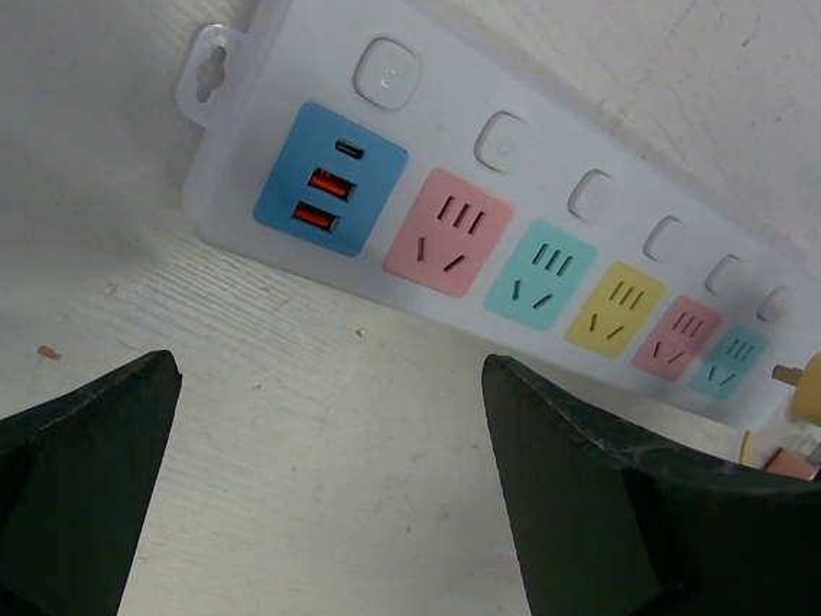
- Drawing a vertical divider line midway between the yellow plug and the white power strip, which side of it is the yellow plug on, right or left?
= right
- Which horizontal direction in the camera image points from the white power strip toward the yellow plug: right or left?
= right
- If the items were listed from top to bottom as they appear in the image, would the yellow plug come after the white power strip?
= yes
